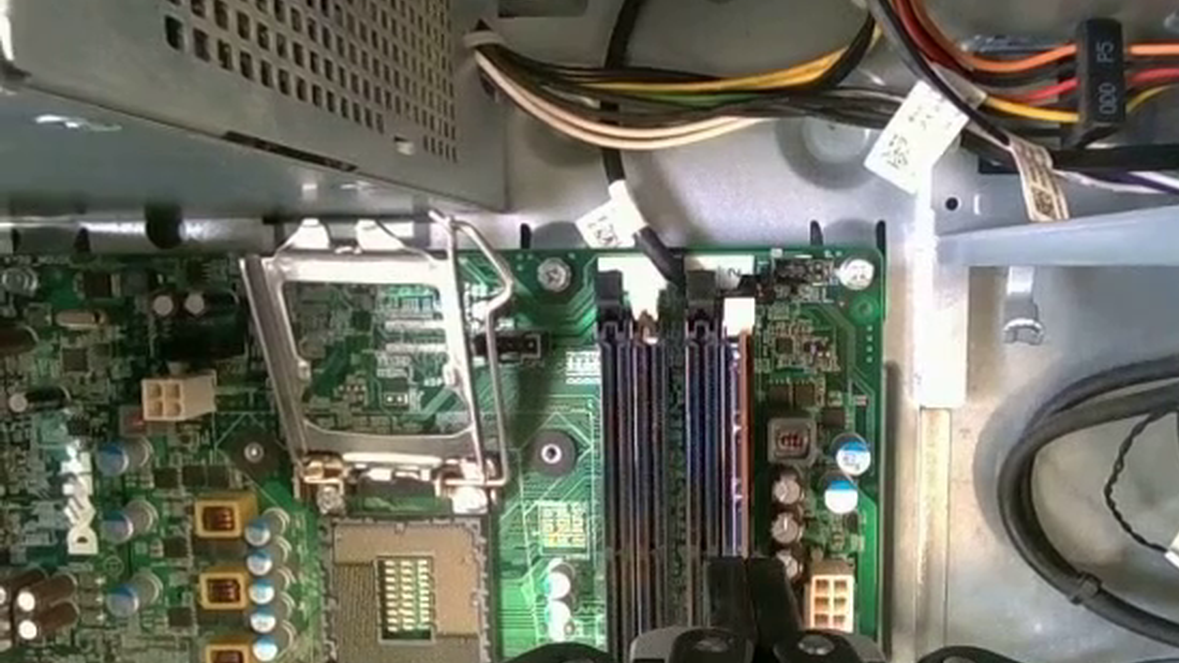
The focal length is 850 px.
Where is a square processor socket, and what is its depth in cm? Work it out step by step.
Position in the image: (408, 578)
Opposite edges: (335, 599), (485, 599)
Span in pixels = 485 - 335 = 150 px
Physical span ≈ 3.8 cm
Depth = focal length × physical span / span in pixels = 850 × 3.8 / 150 = 21.5 cm
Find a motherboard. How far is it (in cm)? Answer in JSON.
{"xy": [311, 483], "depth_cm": 20.9}
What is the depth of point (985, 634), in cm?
22.7
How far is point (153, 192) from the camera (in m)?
0.148
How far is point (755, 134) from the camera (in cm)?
20.9
